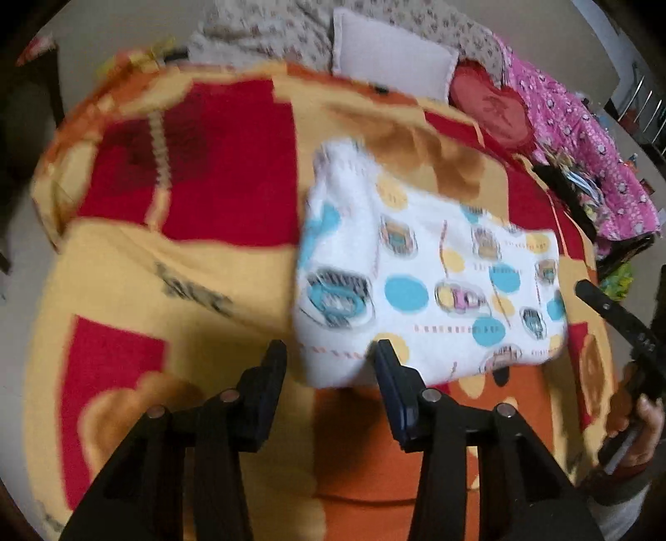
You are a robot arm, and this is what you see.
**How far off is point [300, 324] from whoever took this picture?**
~12.1 cm

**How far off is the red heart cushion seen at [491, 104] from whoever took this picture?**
~57.8 cm

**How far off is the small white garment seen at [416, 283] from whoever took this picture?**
~15.3 cm

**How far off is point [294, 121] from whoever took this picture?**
~18.4 cm

